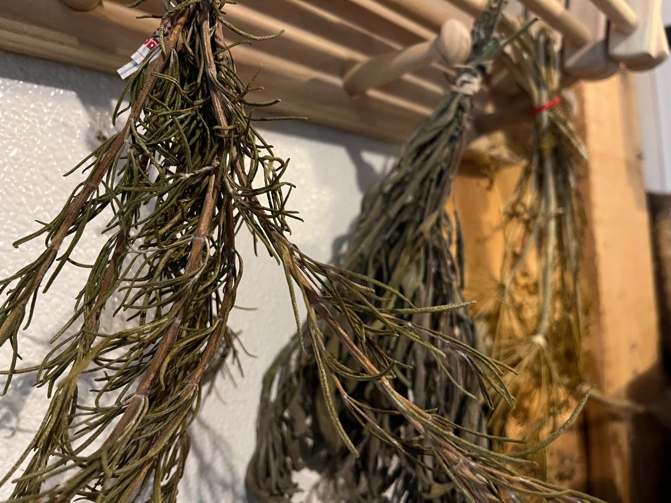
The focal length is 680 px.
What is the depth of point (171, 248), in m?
0.24
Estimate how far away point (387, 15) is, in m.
0.36
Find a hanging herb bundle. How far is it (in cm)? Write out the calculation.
Pixel: (539, 261)
Edge pixels: (539, 473), (546, 33)
Size in pixels = √((546 - 539)² + (473 - 33)²) = 440 px
Actual size ≈ 29.7 cm
Depth = focal length × actual size / size in pixels = 680 × 29.7 / 440 = 45.9 cm
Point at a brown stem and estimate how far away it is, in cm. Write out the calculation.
Pixel: (174, 309)
Edge pixels: (106, 444), (218, 164)
Size in pixels = √((218 - 106)² + (444 - 164)²) = 302 px
Actual size ≈ 10.7 cm
Depth = focal length × actual size / size in pixels = 680 × 10.7 / 302 = 24.1 cm
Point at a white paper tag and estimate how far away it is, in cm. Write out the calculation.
Pixel: (143, 53)
Edge pixels: (121, 77), (171, 24)
Size in pixels = √((171 - 121)² + (77 - 24)²) = 73 px
Actual size ≈ 2.8 cm
Depth = focal length × actual size / size in pixels = 680 × 2.8 / 73 = 26.1 cm
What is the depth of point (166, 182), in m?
0.25
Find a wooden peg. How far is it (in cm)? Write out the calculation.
Pixel: (410, 60)
Edge pixels: (343, 85), (469, 37)
Size in pixels = √((469 - 343)² + (85 - 37)²) = 135 px
Actual size ≈ 6.8 cm
Depth = focal length × actual size / size in pixels = 680 × 6.8 / 135 = 34.3 cm
